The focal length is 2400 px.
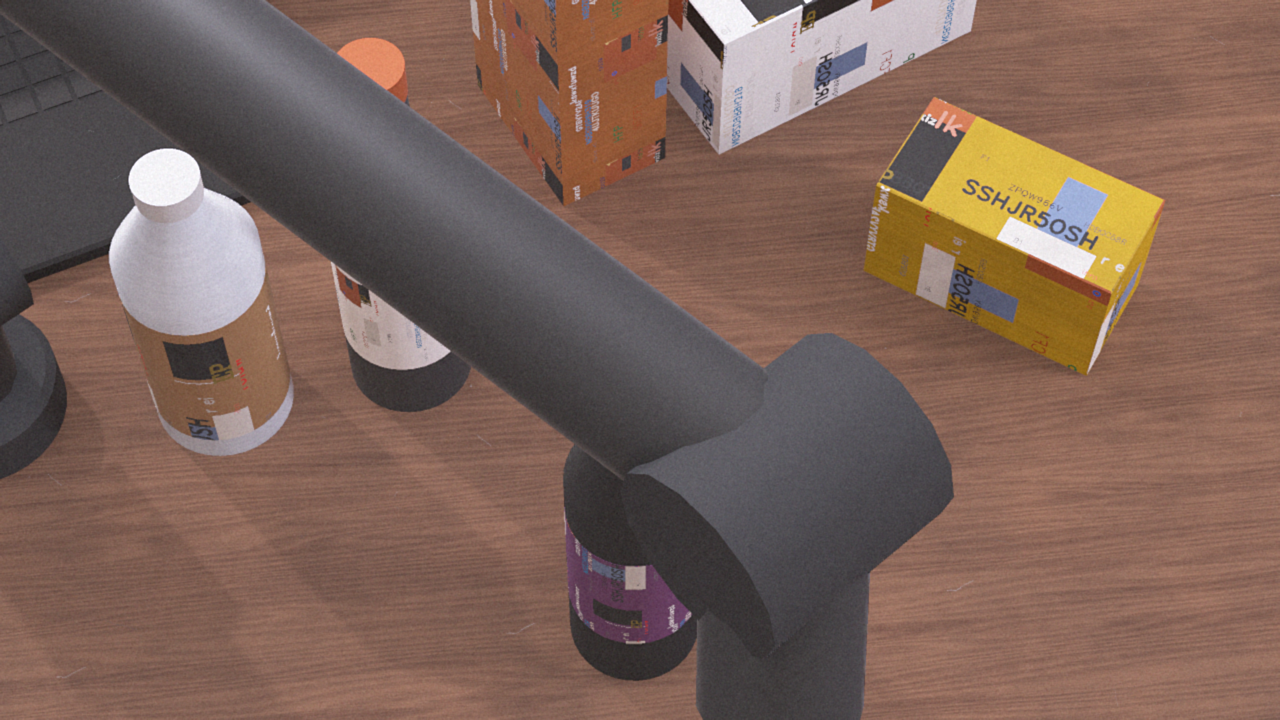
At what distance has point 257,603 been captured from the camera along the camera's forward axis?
1122 mm

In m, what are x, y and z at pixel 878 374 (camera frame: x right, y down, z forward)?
(0.067, 0.004, 0.672)

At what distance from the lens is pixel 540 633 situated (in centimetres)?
111.4

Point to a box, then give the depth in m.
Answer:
(1010,234), 1.143 m

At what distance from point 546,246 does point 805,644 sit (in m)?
0.13

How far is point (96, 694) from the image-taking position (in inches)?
43.20

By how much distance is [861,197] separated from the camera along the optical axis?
4.088 ft

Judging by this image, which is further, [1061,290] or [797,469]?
[1061,290]

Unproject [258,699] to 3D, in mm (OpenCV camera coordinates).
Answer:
(-174, 155, 1096)

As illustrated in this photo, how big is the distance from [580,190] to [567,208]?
0.039ft

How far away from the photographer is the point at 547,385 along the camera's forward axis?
675 mm

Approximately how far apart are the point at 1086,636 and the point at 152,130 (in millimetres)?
541

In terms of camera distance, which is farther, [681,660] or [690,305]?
[690,305]

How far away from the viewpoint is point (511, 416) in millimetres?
1176

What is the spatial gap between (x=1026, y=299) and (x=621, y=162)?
0.730 feet

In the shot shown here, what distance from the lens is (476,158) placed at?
0.70 metres

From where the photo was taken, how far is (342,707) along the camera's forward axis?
1094 millimetres
